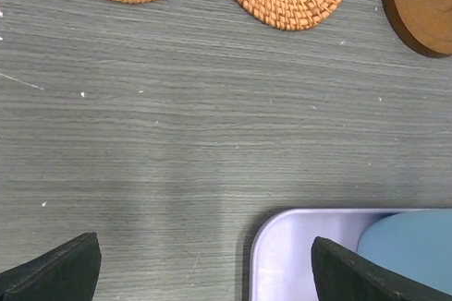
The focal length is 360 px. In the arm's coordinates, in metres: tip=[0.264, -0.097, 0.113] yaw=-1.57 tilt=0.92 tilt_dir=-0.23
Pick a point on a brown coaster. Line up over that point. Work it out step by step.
Brown coaster: pixel (441, 16)
Going straight down, the gripper lands at: (164, 227)
Gap right in the image ≈ 0.220 m
Gap up in the image ≈ 0.170 m
Image right, in the arm's axes = (cos(yaw), sin(yaw)) = (cos(-1.57), sin(-1.57)) = (0.001, -1.000)
Image up, in the arm's axes = (-sin(yaw), cos(yaw)) = (1.000, 0.001)
Move = gap right × image right + gap up × image up = 0.220 × (0.001, -1.000) + 0.170 × (1.000, 0.001) = (0.170, -0.220) m
Goal = tip + move = (0.264, -0.097) + (0.170, -0.220) = (0.434, -0.317) m
Distance to move = √(0.170² + (-0.220)²) = 0.278 m
Lined up to begin with (within 0.02 m)? 0.278 ≥ 0.02, so no
